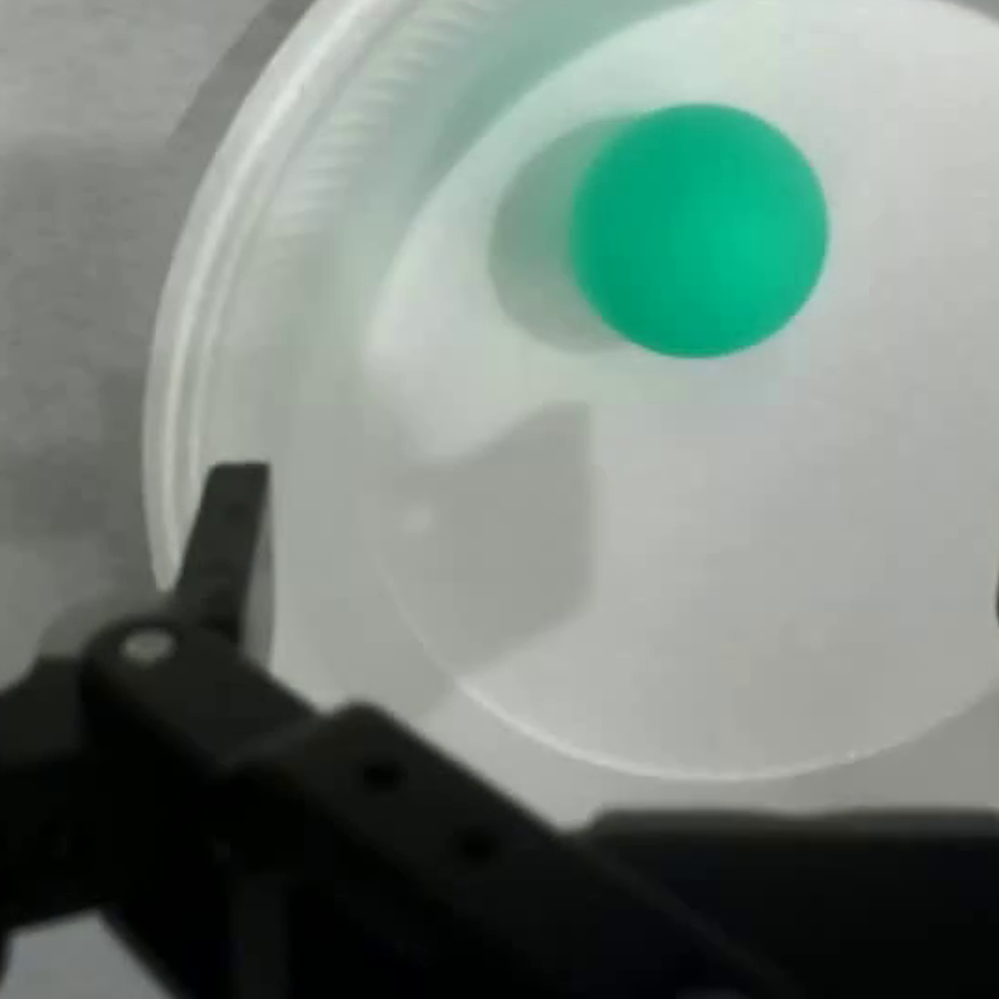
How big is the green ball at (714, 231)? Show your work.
Actual span ≈ 3.8 cm
Opposite edges: (570, 231), (827, 231)
Span in pixels = 827 - 570 = 257 px
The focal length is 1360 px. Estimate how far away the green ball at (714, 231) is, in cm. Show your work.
Depth = focal length × actual span / span in pixels = 1360 × 3.8 / 257 = 20.1 cm
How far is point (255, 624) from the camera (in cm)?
14.1
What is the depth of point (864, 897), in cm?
8.9
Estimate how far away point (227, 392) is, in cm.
21.6
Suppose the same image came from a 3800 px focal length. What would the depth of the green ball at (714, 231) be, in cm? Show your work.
Depth = focal length × actual span / span in pixels = 3800 × 3.8 / 257 = 56.2 cm
